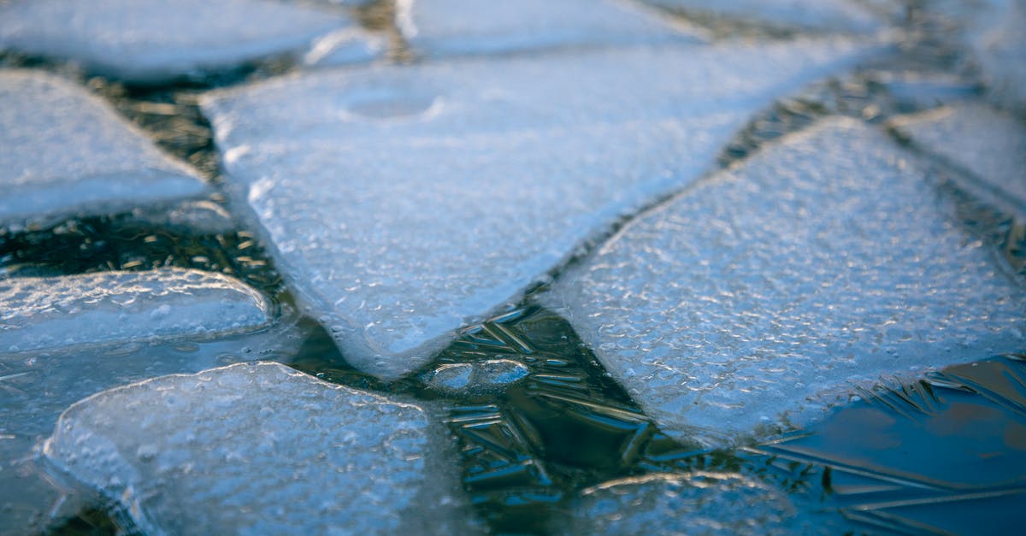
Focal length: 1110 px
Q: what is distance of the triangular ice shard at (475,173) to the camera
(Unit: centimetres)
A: Somewhere near 56.0 cm.
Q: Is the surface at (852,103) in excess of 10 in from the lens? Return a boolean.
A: true
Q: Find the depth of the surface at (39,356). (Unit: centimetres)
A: Somewhere near 45.1 cm.
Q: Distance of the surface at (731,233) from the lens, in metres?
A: I'd estimate 0.526 m.
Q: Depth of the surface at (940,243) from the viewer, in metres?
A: About 0.525 m from the camera.
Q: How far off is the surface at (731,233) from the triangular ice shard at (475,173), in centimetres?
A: I'd say 13.0 cm.
